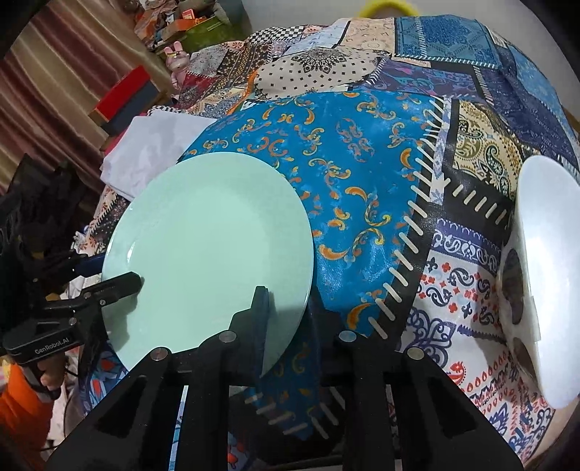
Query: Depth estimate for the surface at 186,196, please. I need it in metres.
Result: about 0.165 metres
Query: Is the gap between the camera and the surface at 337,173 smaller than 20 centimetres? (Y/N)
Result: Y
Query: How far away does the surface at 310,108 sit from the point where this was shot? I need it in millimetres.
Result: about 170 millimetres
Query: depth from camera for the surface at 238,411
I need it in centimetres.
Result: about 10.0 centimetres
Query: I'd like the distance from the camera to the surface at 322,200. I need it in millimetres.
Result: about 142 millimetres
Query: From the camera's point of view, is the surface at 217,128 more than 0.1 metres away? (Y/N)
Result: Y
